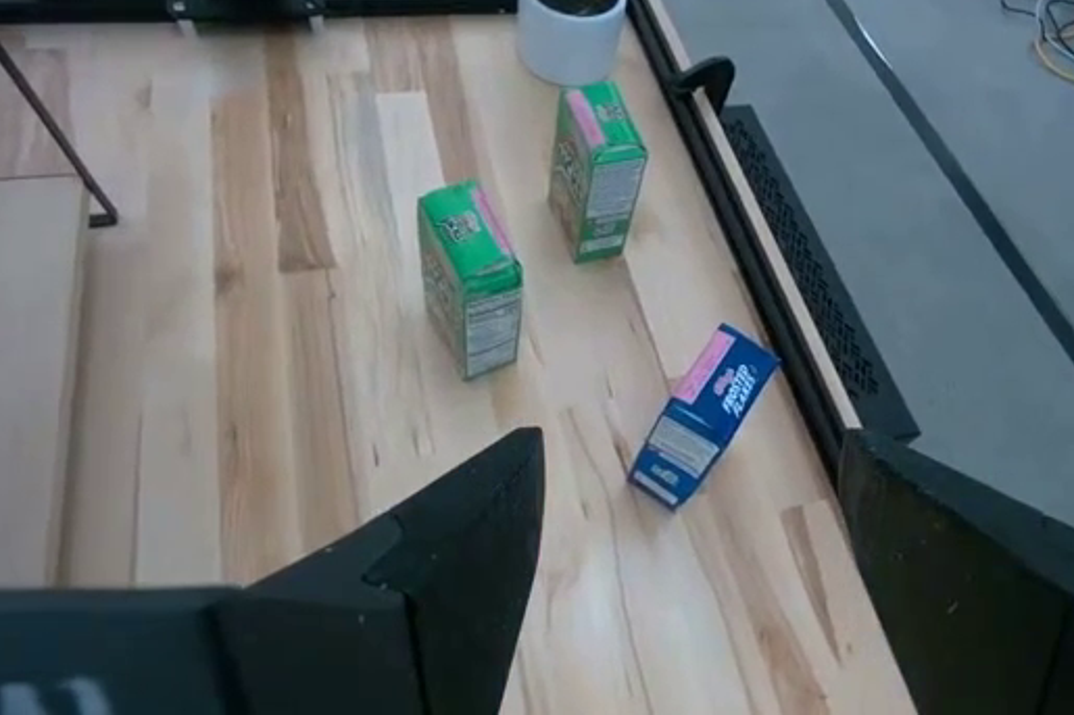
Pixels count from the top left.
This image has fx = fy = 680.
A straight line from the blue cereal box at 716,392 to the green cereal box at 470,265 would be 15.9 cm long.
The real-world width of the blue cereal box at 716,392 is close to 3.8 cm.
The green cereal box at 470,265 lies at roughly 39.1 cm from the camera.
